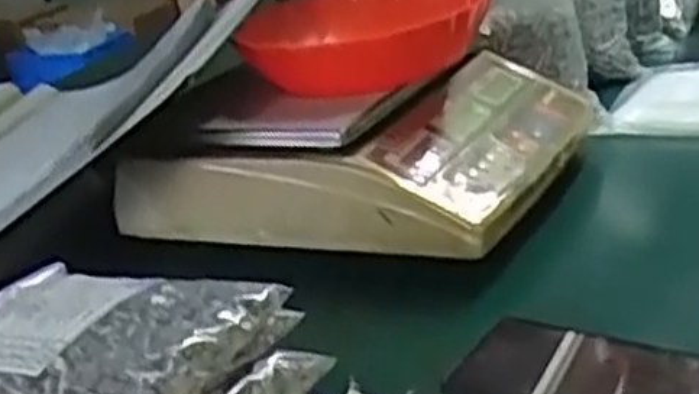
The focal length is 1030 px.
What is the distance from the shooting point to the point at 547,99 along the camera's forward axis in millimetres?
858

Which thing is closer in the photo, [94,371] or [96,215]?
[94,371]

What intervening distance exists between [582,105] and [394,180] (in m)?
0.241

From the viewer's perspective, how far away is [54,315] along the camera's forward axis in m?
0.524

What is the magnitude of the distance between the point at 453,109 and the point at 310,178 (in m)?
0.144

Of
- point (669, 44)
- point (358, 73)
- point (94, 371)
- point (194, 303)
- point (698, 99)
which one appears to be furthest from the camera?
point (669, 44)

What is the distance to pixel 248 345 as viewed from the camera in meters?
0.533

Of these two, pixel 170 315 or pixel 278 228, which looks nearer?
pixel 170 315

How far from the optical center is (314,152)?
2.387 ft

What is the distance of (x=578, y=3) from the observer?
1.005 meters

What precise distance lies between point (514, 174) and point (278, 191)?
17.3 centimetres

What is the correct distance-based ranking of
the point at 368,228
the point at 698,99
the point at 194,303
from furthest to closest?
the point at 698,99 → the point at 368,228 → the point at 194,303

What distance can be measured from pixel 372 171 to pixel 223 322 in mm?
227

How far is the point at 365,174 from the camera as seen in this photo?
71.1 centimetres

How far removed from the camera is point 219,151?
0.773m

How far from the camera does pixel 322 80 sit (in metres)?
0.789

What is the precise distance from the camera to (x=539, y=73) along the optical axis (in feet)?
2.980

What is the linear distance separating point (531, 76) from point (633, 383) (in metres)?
0.413

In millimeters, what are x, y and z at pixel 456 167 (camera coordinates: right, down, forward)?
(77, -21, 737)

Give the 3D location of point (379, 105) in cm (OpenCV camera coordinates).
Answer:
(2.2, -6.7, 75.5)

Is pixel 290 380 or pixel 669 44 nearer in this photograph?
pixel 290 380

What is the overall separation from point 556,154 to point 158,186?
0.308m

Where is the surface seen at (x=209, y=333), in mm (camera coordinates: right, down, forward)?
(-68, 66, 505)
